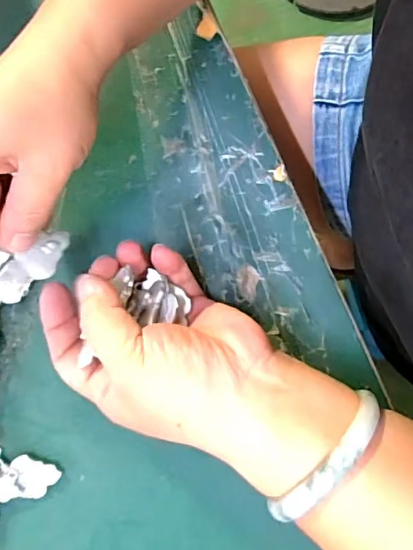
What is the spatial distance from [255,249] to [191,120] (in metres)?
0.093

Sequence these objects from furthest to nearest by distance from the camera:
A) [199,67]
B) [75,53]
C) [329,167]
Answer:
[329,167] > [199,67] > [75,53]

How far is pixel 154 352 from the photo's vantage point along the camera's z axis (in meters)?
0.234

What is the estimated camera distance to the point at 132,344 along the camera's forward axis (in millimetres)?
237

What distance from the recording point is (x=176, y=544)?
326 millimetres

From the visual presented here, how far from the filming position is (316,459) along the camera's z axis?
0.734 ft

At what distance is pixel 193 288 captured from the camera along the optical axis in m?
0.291

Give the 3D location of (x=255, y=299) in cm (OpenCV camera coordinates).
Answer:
(3.1, 1.1, 30.1)

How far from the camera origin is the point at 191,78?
300 mm

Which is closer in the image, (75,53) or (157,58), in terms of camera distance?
(75,53)

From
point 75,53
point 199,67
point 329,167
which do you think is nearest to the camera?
point 75,53

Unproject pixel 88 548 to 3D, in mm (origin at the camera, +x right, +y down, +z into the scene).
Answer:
(-62, 146, 336)

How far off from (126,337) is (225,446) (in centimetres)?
6.5

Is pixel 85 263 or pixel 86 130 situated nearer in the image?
pixel 86 130

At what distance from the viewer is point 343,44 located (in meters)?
0.397

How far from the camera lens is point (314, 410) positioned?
9.22 inches

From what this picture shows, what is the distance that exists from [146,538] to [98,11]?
290 mm

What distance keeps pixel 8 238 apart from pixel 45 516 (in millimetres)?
171

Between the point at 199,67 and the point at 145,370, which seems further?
the point at 199,67

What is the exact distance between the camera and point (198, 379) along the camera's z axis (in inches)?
9.18

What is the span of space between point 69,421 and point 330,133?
0.285 meters

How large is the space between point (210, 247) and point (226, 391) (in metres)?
0.097

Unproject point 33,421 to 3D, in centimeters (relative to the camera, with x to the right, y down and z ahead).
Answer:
(-9.8, 7.8, 33.5)
